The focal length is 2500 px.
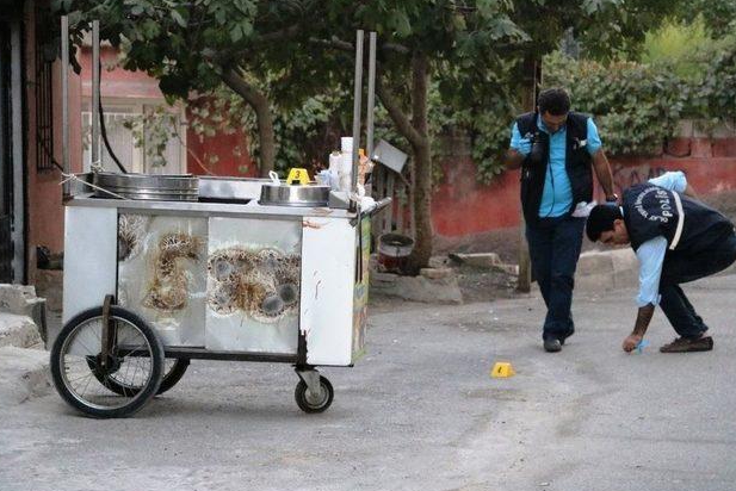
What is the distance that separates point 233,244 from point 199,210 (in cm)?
25

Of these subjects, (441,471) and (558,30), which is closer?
(441,471)

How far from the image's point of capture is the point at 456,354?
57.9 feet

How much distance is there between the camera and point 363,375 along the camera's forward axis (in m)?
16.0

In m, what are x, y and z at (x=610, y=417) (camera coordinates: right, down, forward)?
(1.31, 0.93, 13.54)

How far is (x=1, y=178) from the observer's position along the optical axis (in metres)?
21.1

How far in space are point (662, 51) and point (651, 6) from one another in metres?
10.3

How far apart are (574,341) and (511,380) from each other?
2.71m

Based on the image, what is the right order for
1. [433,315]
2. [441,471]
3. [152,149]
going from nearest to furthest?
[441,471] → [433,315] → [152,149]

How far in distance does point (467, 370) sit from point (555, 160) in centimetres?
162

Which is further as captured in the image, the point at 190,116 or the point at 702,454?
the point at 190,116

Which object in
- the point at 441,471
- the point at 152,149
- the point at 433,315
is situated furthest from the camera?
the point at 152,149

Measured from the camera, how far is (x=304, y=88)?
81.4 feet

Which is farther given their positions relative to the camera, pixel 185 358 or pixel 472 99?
pixel 472 99

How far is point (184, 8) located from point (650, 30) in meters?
6.26

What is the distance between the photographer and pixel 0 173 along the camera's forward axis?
69.2ft

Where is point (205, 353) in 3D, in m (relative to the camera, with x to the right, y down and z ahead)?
(-0.84, 0.56, 12.96)

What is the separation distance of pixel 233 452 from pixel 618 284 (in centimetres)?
1334

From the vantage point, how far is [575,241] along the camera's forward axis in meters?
17.0

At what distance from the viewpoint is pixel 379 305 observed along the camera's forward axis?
2297 cm

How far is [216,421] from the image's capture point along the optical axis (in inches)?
516

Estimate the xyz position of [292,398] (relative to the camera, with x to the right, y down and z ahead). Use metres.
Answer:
(-0.44, 0.89, 14.48)

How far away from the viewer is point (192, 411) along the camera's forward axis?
13.6 metres
